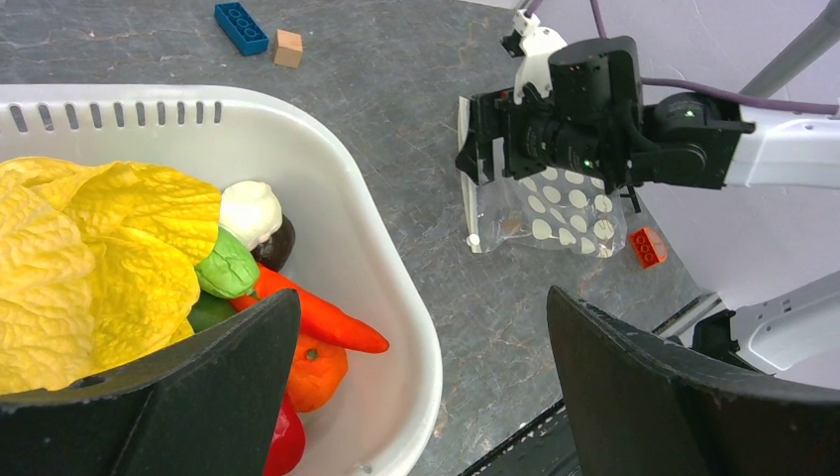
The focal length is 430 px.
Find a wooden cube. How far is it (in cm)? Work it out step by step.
Location: (287, 40)
Edge pixels: (284, 66), (290, 31)
Span in the image = sqrt((290 - 284)^2 + (66 - 31)^2) = 36 px
Real span ≈ 4.1 cm
Depth = focal length * real span / span in the image = 430 * 4.1 / 36 = 49.0 cm
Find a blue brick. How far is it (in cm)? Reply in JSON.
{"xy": [235, 20], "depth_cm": 50.8}
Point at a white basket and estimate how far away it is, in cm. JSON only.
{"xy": [255, 139], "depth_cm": 32.9}
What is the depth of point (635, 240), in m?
0.731
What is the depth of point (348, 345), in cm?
31.6
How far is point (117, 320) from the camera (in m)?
0.239
